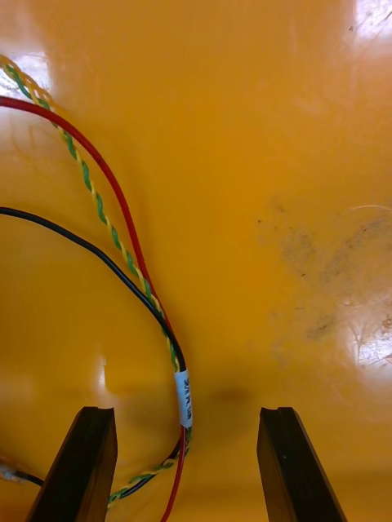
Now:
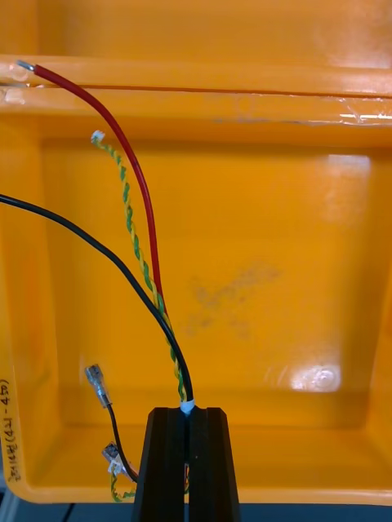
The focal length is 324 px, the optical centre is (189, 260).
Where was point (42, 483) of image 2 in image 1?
out of view
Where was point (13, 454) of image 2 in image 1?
out of view
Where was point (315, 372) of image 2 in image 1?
out of view
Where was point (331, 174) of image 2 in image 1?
out of view
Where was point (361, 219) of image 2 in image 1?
out of view
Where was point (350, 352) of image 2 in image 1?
out of view
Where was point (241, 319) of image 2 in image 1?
out of view
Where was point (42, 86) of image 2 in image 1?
out of view
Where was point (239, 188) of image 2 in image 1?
out of view
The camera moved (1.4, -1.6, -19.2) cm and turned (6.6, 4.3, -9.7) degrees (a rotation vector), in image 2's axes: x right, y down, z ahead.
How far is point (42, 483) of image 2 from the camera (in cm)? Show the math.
Match in image 1: out of view, so can't triangulate
Estimated depth: about 25.6 cm
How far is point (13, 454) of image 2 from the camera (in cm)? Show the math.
Match in image 1: out of view, so can't triangulate
Estimated depth: about 24.6 cm
